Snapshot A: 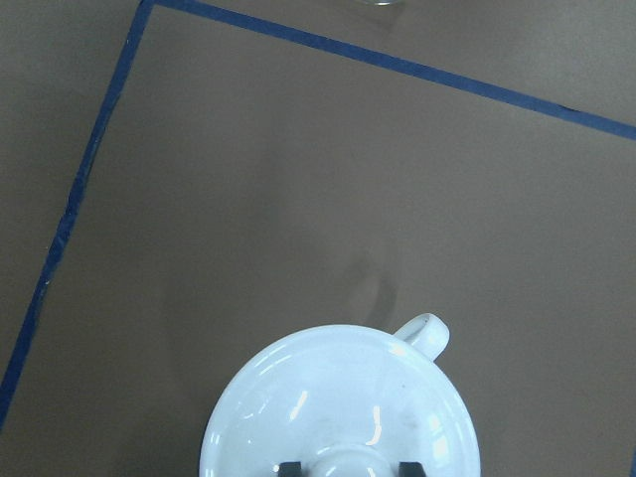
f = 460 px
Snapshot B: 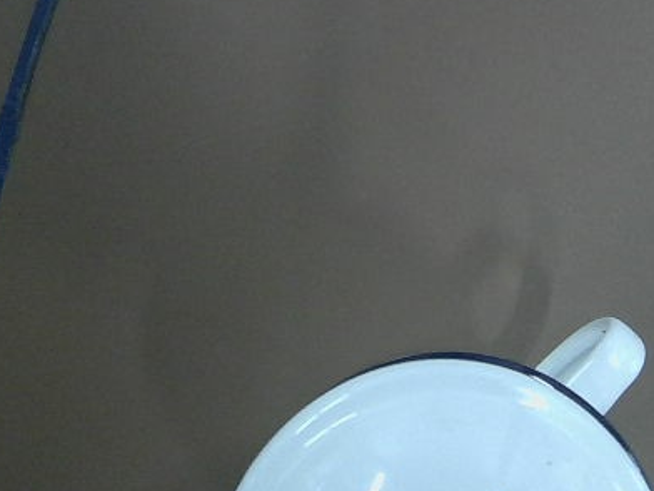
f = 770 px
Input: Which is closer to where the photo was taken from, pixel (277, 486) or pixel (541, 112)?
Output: pixel (277, 486)
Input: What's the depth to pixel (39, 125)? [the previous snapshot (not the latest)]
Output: about 12 in
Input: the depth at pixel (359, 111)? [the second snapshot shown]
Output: about 12 in
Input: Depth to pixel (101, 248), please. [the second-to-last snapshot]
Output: about 12 in
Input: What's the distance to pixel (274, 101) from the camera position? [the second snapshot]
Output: about 12 in
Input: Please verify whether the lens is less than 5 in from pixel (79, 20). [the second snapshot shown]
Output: nope
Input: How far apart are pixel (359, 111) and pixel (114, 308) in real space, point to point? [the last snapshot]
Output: about 5 in
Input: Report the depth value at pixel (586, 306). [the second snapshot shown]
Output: about 11 in
